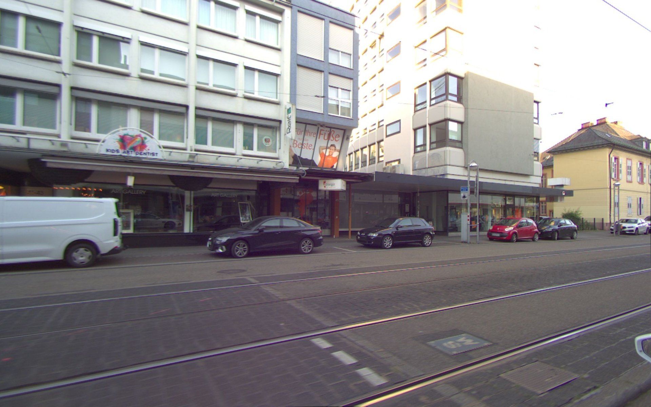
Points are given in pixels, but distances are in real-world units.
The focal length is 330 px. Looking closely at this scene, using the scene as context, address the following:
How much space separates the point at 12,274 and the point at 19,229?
4.18 feet

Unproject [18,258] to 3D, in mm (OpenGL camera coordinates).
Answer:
(-8188, -1340, -8830)

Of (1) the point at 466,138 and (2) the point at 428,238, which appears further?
(1) the point at 466,138

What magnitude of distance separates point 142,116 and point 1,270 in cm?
790

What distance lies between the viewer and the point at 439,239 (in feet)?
61.6

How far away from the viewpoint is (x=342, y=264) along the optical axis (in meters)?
9.68

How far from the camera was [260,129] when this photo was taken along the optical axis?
1715 centimetres

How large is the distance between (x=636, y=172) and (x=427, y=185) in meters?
36.9

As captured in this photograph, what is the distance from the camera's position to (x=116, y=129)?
1399 centimetres

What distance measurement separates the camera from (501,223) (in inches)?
814

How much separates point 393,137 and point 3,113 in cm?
2406

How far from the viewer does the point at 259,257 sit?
1148cm

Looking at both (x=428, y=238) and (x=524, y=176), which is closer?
(x=428, y=238)

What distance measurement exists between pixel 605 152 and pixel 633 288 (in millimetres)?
39156

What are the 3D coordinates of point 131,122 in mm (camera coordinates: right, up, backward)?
(-8291, 3376, -14079)

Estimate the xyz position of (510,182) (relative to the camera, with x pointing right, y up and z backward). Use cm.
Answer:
(1533, 191, -2802)

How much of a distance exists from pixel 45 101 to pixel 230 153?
710 centimetres

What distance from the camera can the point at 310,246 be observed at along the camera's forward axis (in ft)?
43.6

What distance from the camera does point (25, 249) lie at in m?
8.86

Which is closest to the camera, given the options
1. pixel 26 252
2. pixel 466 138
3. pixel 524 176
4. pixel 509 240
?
pixel 26 252

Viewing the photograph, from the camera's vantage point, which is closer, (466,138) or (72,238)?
(72,238)

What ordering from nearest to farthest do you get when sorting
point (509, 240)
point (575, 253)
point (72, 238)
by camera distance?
point (72, 238), point (575, 253), point (509, 240)

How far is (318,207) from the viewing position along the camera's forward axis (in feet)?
70.1
